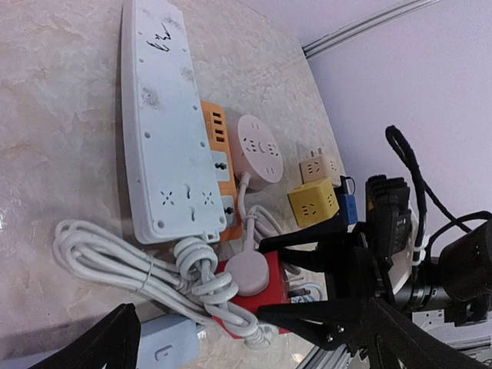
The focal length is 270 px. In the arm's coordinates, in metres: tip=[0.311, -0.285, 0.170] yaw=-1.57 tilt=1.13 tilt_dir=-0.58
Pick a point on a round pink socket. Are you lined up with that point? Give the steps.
Round pink socket: pixel (255, 148)
Where the gripper would land if lowered vertically: (104, 298)
Error right in the image ≈ 0.153 m
Error up in the image ≈ 0.188 m
Image right, in the arm's axes = (cos(yaw), sin(yaw)) = (cos(-1.57), sin(-1.57)) = (0.001, -1.000)
Image up, in the arm's axes = (-sin(yaw), cos(yaw)) = (1.000, 0.001)
Move = error right · image right + error up · image up = 0.153 · (0.001, -1.000) + 0.188 · (1.000, 0.001) = (0.188, -0.153) m
Goal = tip + move = (0.311, -0.285) + (0.188, -0.153) = (0.499, -0.438) m
Length of the move = √(0.188² + (-0.153)²) = 0.242 m
Lined up (within 0.02 m)? 0.242 ≥ 0.02, so no
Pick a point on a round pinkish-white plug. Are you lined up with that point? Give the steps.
Round pinkish-white plug: pixel (247, 276)
Where the gripper would land if lowered vertically: (104, 298)
Error right in the image ≈ 0.081 m
Error up in the image ≈ 0.025 m
Image right, in the arm's axes = (cos(yaw), sin(yaw)) = (cos(-1.57), sin(-1.57)) = (0.001, -1.000)
Image up, in the arm's axes = (-sin(yaw), cos(yaw)) = (1.000, 0.001)
Move = error right · image right + error up · image up = 0.081 · (0.001, -1.000) + 0.025 · (1.000, 0.001) = (0.025, -0.081) m
Goal = tip + move = (0.311, -0.285) + (0.025, -0.081) = (0.336, -0.366) m
Length of the move = √(0.025² + (-0.081)²) = 0.085 m
Lined up (within 0.02 m)? 0.085 ≥ 0.02, so no
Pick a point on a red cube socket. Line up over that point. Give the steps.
Red cube socket: pixel (270, 300)
Where the gripper would land if lowered vertically: (104, 298)
Error right in the image ≈ 0.092 m
Error up in the image ≈ 0.005 m
Image right, in the arm's axes = (cos(yaw), sin(yaw)) = (cos(-1.57), sin(-1.57)) = (0.001, -1.000)
Image up, in the arm's axes = (-sin(yaw), cos(yaw)) = (1.000, 0.001)
Move = error right · image right + error up · image up = 0.092 · (0.001, -1.000) + 0.005 · (1.000, 0.001) = (0.005, -0.092) m
Goal = tip + move = (0.311, -0.285) + (0.005, -0.092) = (0.316, -0.377) m
Length of the move = √(0.005² + (-0.092)²) = 0.092 m
Already lined up (within 0.02 m)? 0.092 ≥ 0.02, so no
